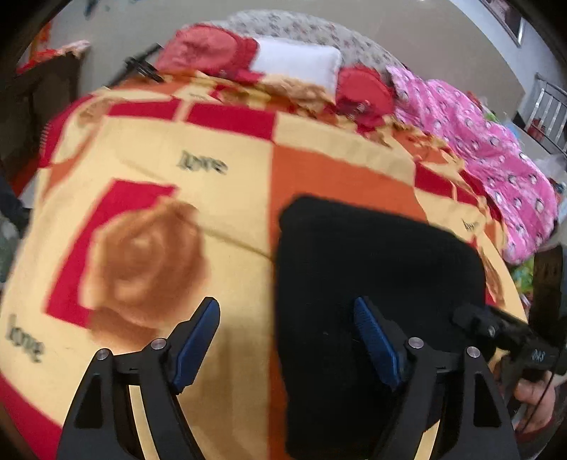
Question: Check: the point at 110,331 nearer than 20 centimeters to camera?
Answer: yes

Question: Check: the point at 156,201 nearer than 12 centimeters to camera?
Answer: no

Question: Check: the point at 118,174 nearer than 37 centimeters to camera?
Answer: yes

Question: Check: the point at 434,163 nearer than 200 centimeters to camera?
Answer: yes

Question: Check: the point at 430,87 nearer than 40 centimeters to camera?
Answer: no

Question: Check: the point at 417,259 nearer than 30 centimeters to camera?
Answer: yes

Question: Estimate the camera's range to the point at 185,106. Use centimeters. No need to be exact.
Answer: From the viewpoint of this photo, the point at 185,106 is 25 centimeters away.

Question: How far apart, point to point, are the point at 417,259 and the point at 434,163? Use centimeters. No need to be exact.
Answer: The actual distance between the point at 417,259 and the point at 434,163 is close to 68 centimeters.

